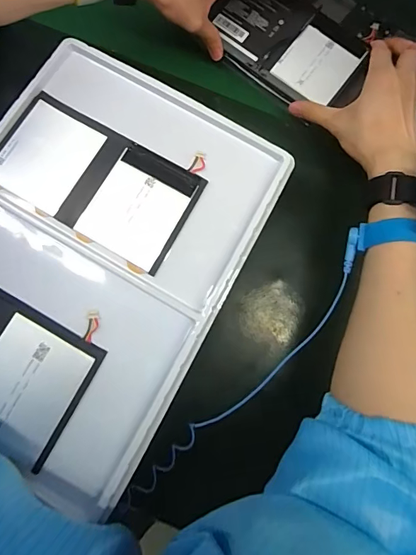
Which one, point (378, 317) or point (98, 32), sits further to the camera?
point (98, 32)

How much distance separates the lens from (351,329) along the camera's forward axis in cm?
31.7

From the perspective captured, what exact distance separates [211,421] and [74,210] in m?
0.208

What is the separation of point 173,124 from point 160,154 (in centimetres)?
3.2

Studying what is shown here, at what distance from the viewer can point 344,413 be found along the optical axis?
29.3 cm

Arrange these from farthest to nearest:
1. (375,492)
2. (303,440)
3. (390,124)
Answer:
(390,124)
(303,440)
(375,492)

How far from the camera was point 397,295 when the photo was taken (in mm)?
297

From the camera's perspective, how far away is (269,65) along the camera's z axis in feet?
1.309

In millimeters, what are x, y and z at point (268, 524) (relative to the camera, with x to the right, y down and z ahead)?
(32, 125, 251)

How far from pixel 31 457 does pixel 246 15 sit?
46.3cm

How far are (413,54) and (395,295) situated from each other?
0.240 meters

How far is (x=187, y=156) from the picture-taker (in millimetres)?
333

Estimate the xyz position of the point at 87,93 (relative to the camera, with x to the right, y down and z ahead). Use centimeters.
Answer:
(-11.2, -17.1, 33.3)

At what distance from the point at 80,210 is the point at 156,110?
0.368 ft

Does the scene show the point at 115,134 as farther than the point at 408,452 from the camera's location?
Yes

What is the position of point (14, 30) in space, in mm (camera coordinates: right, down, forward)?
(-222, -283, 394)

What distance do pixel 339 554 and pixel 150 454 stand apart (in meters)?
0.183

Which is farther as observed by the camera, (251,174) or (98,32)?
(98,32)

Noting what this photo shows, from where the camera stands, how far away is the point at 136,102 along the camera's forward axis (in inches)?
13.18

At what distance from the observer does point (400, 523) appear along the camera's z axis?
250 millimetres

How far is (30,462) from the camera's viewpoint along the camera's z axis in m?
0.321

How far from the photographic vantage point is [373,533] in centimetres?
24.8

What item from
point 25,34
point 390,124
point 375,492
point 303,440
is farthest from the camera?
point 25,34
